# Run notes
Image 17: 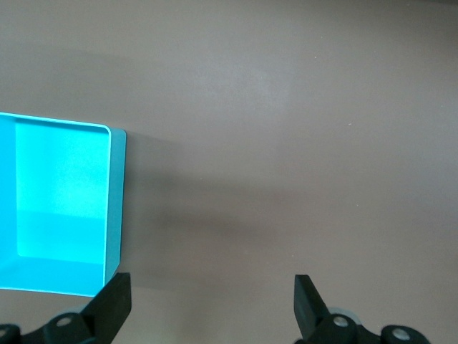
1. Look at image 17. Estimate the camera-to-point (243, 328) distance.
65 cm
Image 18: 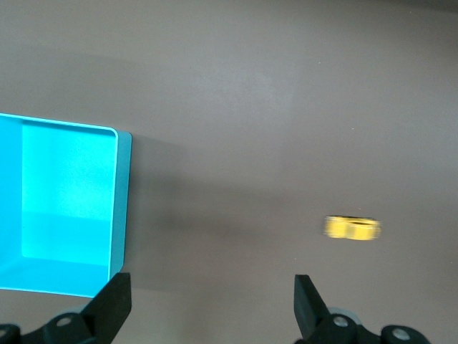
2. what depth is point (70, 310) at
63 cm
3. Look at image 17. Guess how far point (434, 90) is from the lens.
57 cm
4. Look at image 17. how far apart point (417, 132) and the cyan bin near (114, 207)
64 cm
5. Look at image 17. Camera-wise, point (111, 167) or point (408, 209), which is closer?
point (111, 167)
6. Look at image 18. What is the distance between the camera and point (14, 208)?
57 cm
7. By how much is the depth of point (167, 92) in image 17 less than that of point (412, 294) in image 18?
9 cm
